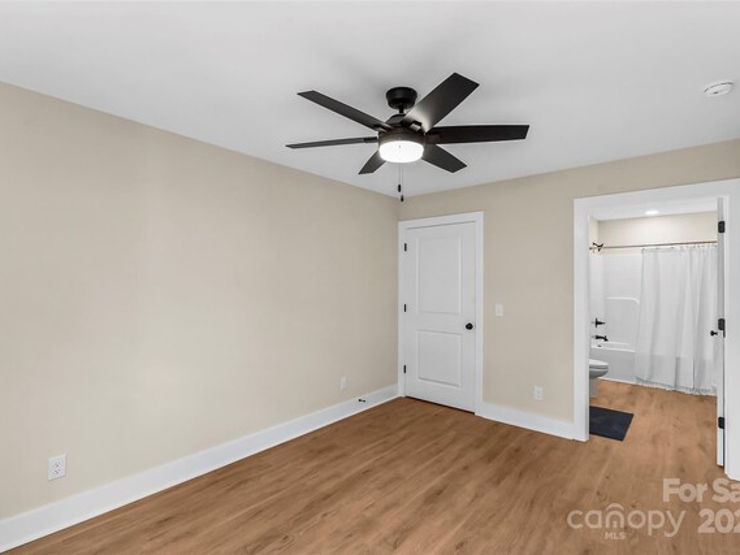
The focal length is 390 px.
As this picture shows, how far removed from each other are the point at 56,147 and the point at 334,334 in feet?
8.35

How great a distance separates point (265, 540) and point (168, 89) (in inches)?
98.0

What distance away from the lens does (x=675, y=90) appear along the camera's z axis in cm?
201

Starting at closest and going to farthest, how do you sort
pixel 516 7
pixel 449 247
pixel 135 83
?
pixel 516 7, pixel 135 83, pixel 449 247

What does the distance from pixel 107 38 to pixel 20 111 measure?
2.87ft

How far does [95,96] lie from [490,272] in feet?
11.1

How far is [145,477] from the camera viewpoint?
8.40ft

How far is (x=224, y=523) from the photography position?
2263 millimetres

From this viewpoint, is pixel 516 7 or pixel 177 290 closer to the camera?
pixel 516 7

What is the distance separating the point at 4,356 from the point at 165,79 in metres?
1.66

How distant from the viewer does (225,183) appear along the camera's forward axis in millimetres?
3013

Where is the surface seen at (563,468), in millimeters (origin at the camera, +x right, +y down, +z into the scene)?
(1433, 1410, 2816)

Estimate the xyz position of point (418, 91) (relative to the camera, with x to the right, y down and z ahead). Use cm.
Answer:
(26, -99, 205)

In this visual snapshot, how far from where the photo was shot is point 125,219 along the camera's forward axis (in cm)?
249

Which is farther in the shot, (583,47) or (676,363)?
(676,363)

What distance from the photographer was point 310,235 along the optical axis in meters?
3.65

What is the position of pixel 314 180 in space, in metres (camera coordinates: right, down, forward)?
(-0.52, -0.92, 3.68)

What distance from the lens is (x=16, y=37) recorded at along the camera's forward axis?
1696mm

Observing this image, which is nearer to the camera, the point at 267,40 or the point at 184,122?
the point at 267,40

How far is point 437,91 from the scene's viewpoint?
5.24 ft

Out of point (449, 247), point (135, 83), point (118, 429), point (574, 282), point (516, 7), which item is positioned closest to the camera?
point (516, 7)

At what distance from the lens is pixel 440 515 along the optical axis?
2299 millimetres

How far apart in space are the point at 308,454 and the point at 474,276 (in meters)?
2.33
